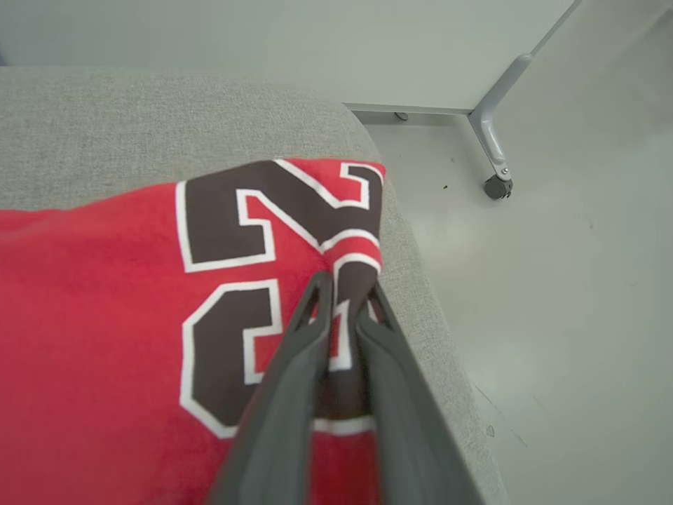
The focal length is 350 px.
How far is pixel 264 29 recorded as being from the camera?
1.744ft

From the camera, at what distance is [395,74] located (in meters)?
0.69

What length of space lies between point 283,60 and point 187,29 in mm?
163

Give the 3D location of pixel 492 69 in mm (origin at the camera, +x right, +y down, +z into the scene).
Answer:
(344, -403, 749)

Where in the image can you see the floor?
[582,280]

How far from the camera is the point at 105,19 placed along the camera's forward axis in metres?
0.45

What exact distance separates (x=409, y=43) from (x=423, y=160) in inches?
9.37

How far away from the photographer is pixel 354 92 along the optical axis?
2.326 feet

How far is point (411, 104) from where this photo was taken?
2.574 feet

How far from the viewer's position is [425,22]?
23.47 inches

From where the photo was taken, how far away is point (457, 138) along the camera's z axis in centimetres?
82.9

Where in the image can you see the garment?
(57,316)

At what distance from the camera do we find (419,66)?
689mm

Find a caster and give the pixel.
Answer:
(498, 185)

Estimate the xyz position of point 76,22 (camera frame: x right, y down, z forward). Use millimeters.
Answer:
(-352, -313, 438)
